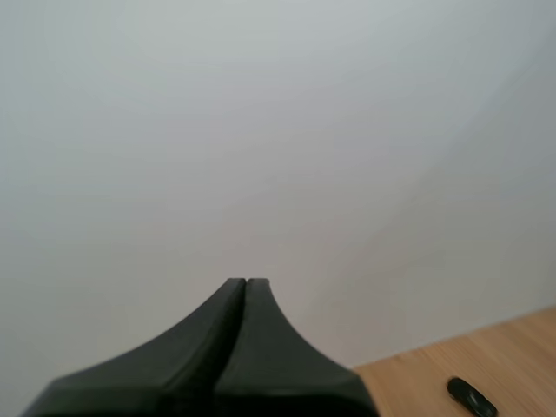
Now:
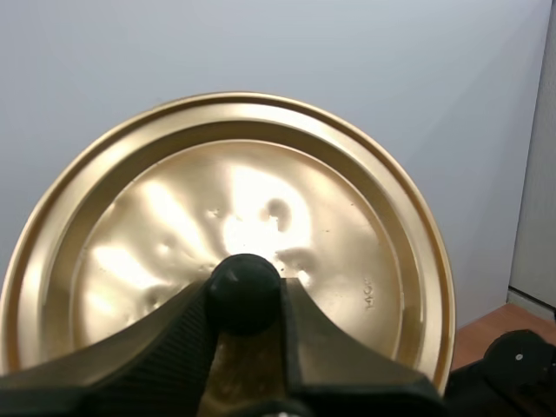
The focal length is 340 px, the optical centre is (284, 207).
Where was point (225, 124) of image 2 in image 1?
out of view
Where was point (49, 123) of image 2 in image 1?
[172, 61]
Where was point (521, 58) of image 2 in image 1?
out of view
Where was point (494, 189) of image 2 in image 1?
out of view
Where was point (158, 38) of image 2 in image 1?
out of view
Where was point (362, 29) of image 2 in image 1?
out of view
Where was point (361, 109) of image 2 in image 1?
[439, 35]
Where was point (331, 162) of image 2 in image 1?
out of view
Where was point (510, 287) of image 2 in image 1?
out of view
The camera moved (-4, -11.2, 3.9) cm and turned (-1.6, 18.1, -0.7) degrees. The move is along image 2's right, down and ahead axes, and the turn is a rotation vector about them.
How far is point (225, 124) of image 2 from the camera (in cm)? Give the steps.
Match in image 1: out of view, so can't triangulate
Depth by eye ≈ 15.2 cm
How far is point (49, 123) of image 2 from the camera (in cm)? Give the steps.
Match in image 1: (172, 61)
Lens distortion: small
With the camera's turn undone = (172, 61) rotated by (1.6, -18.1, 0.7) degrees = (34, 20)
Disparity in y = 20 − 123 = -103 px
Pixels from centre = 20 − 207 = -187 px
Depth = (focal length × move down − pixels from centre × move ahead) ÷ disparity = (340 × (-11.2) − (-187) × 3.9) ÷ (-103) = (-3808 − (-729.3)) ÷ (-103) = -3078.7 ÷ (-103) = 29.9 cm
